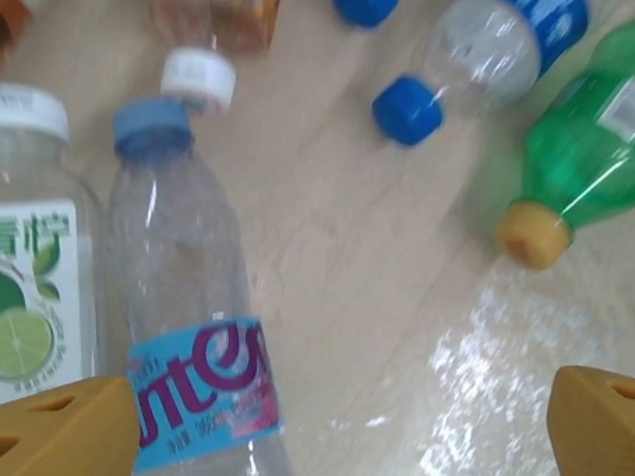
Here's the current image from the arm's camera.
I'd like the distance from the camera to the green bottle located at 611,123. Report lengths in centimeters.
I'd estimate 23.4 cm.
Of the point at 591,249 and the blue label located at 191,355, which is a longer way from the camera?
The point at 591,249 lies farther out.
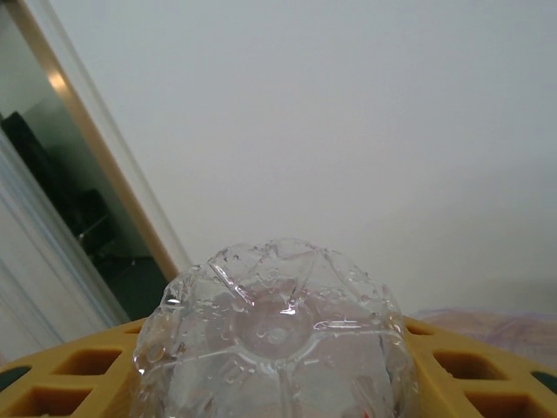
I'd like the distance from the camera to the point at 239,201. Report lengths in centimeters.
I'd estimate 61.7 cm.
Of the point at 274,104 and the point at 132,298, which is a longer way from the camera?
The point at 132,298 lies farther out.
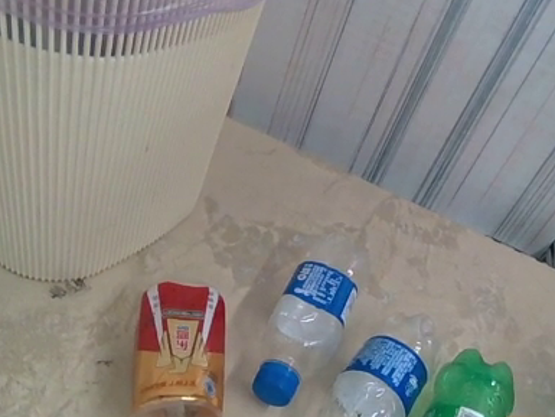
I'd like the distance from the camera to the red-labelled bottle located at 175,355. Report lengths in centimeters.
I'd estimate 35.2 cm.
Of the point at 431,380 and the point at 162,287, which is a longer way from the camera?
The point at 431,380 lies farther out.
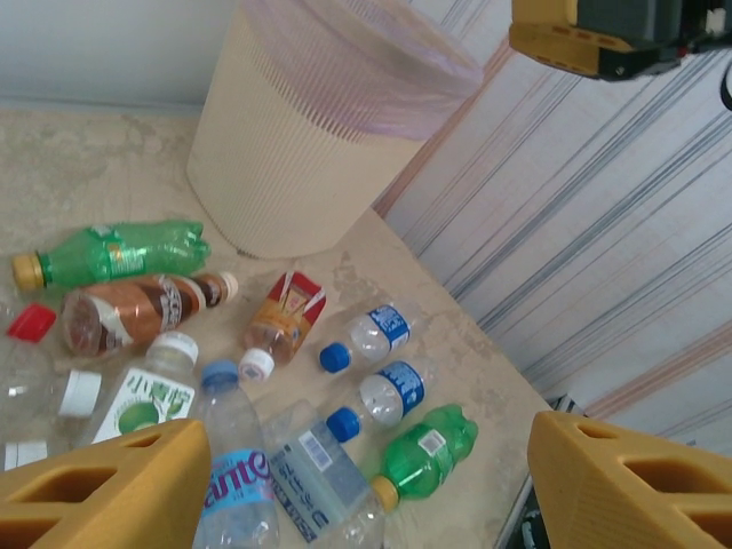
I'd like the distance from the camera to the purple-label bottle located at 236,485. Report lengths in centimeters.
I'd estimate 30.1 cm.
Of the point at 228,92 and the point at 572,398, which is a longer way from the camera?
The point at 572,398 lies farther out.
